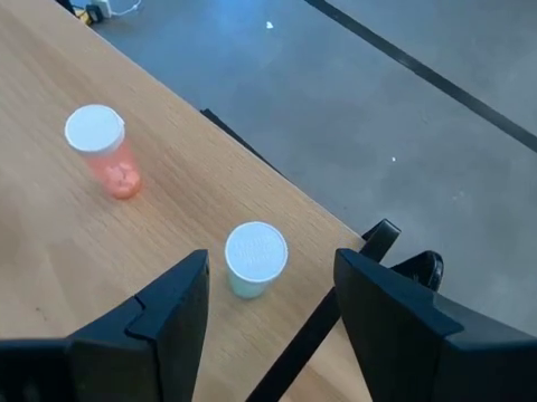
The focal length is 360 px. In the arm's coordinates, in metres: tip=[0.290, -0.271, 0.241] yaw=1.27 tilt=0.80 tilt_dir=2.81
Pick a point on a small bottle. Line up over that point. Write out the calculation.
Small bottle: pixel (95, 123)
Going straight down, the gripper lands at: (255, 314)
Error right in the picture ≈ -0.080 m
Error up in the picture ≈ 0.077 m
Picture right, in the arm's axes = (cos(yaw), sin(yaw)) = (cos(1.27), sin(1.27)) = (0.296, 0.955)
Picture up, in the arm's axes = (-sin(yaw), cos(yaw)) = (-0.955, 0.296)
Move = error right · picture right + error up · picture up = -0.080 · (0.296, 0.955) + 0.077 · (-0.955, 0.296) = (-0.097, -0.054) m
New position = tip + move = (0.290, -0.271) + (-0.097, -0.054) = (0.193, -0.325) m
Distance to move = √((-0.097)² + (-0.054)²) = 0.111 m
Lined up to begin with (within 0.02 m)? 0.111 ≥ 0.02, so no
